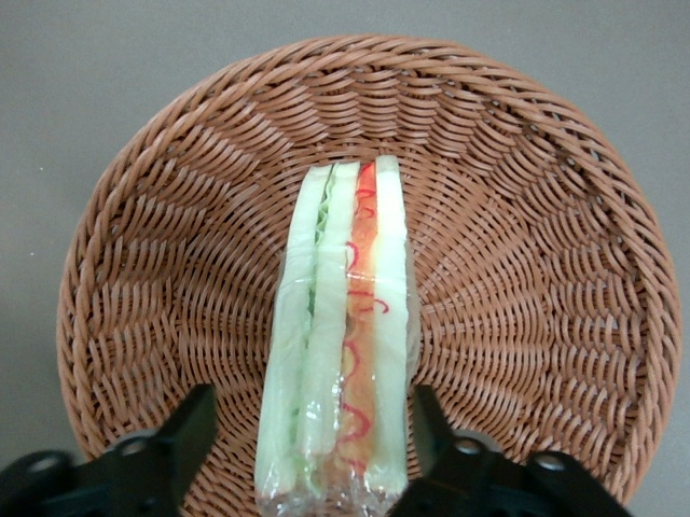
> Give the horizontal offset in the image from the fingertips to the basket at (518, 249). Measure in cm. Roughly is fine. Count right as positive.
11
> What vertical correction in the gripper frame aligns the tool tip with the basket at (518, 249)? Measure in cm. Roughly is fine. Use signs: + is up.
5
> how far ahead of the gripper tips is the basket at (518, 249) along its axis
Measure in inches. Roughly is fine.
3
